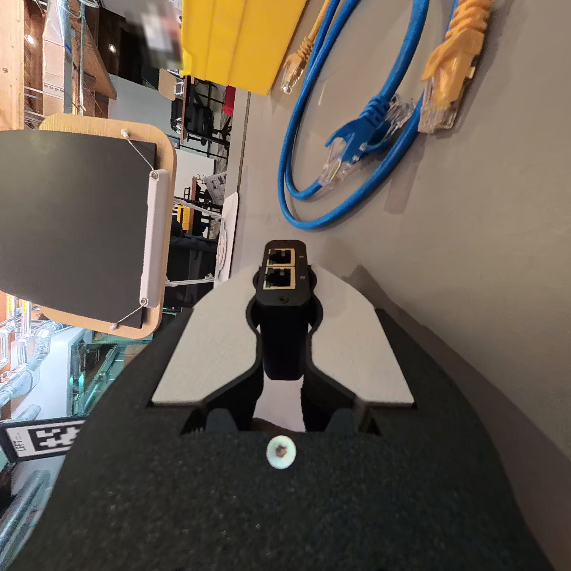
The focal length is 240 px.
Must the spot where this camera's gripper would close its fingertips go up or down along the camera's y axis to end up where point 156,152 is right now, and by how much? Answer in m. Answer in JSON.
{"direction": "up", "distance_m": 0.190}

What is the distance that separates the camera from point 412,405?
0.06 metres

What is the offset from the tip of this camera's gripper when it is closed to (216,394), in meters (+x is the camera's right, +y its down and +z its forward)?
(-0.017, 0.039, -0.079)

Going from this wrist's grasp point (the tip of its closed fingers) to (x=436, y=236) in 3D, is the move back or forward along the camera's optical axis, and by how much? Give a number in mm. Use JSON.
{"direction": "back", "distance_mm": 49}

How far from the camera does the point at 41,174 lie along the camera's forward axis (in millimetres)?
395

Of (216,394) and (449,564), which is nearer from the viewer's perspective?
(449,564)

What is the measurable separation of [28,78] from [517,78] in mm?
6416

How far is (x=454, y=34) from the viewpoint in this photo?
0.08 meters

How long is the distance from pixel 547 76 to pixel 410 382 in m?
0.10

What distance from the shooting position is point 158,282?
0.38 m

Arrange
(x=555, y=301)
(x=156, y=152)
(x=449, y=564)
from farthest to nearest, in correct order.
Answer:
(x=156, y=152)
(x=555, y=301)
(x=449, y=564)

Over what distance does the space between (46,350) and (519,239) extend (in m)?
5.81

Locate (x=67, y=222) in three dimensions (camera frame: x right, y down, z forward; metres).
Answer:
(-0.358, -0.103, 0.393)

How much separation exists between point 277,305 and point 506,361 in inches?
2.89

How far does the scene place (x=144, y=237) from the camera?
36.7cm

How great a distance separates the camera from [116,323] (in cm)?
39.3

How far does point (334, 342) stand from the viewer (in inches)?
3.12

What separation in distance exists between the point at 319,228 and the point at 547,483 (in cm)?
15.1

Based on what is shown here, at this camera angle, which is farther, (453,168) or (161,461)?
(453,168)

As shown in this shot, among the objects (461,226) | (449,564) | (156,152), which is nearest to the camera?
(449,564)

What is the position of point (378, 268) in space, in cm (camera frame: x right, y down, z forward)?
(4.6, -0.8, 11.9)

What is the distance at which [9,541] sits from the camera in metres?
3.54

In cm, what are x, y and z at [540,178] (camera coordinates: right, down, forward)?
(7.2, -3.0, 6.7)

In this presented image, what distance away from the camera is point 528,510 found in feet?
0.21

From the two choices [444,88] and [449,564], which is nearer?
[449,564]

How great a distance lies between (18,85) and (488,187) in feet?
19.81

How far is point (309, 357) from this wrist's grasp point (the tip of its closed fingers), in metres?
0.08
